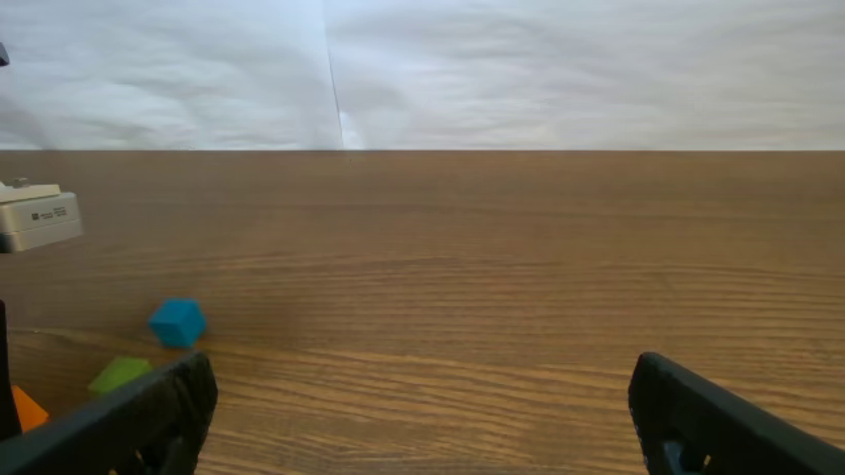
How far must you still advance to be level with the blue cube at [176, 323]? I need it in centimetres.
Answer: 18.4 cm
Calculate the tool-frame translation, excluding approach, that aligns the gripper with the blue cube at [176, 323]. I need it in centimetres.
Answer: Left 19.2 cm / down 13.8 cm
